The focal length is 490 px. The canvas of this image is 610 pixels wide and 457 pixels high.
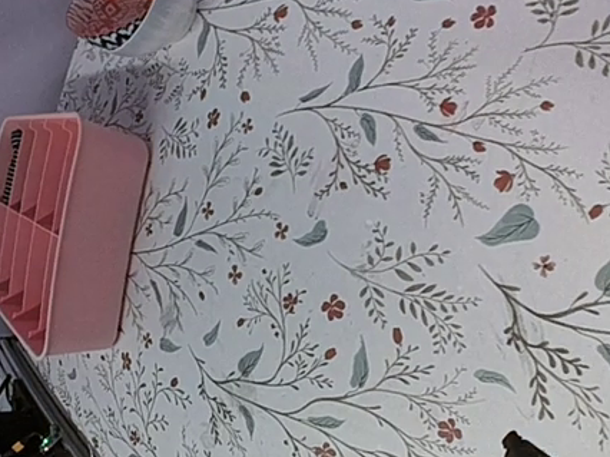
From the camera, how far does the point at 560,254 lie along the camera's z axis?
0.221 m

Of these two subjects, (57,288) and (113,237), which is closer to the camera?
(57,288)

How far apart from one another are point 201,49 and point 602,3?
0.341m

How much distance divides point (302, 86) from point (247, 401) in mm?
233

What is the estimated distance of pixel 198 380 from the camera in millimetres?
378

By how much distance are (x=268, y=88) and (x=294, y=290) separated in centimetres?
15.5

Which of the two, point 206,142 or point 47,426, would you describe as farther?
point 47,426

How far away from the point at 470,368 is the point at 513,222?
8.0 centimetres

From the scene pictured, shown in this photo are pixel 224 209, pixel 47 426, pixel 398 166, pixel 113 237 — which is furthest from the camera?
pixel 47 426

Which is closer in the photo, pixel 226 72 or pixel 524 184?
pixel 524 184

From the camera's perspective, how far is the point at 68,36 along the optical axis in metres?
0.694

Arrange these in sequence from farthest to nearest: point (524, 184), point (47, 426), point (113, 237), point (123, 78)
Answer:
1. point (47, 426)
2. point (123, 78)
3. point (113, 237)
4. point (524, 184)

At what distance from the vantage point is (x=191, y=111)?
16.78 inches

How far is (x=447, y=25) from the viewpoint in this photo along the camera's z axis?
27.3cm

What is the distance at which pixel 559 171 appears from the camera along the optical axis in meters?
0.225

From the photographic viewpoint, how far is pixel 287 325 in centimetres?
32.7

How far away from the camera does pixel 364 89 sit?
0.307 metres

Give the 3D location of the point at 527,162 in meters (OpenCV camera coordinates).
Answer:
(0.117, -0.034, 0.237)

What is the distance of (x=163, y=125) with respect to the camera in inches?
17.74

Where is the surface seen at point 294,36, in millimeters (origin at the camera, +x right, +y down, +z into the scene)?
(-7, -146, 353)

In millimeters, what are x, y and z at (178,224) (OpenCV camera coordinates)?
(-110, -4, 417)

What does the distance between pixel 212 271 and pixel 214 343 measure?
5.7 cm

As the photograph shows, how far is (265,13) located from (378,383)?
29.7 centimetres
